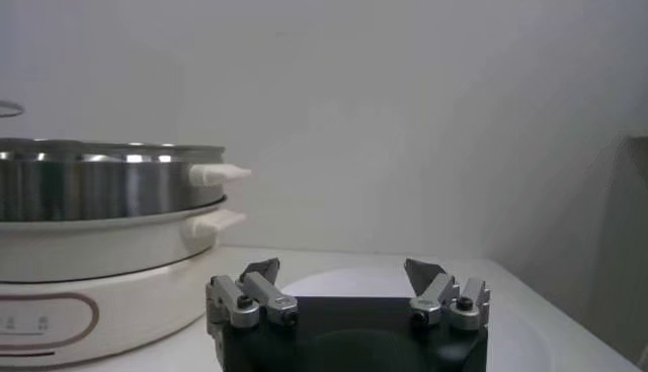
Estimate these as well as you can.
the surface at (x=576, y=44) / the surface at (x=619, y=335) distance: 61.4 centimeters
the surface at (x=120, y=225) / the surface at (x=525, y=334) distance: 44.4 centimeters
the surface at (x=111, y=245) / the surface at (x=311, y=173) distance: 43.7 centimeters
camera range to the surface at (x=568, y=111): 65.5 centimeters
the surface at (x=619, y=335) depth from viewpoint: 70.7 centimeters
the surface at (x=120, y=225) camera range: 32.2 centimeters
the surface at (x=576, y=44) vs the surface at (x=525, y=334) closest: The surface at (x=525, y=334)
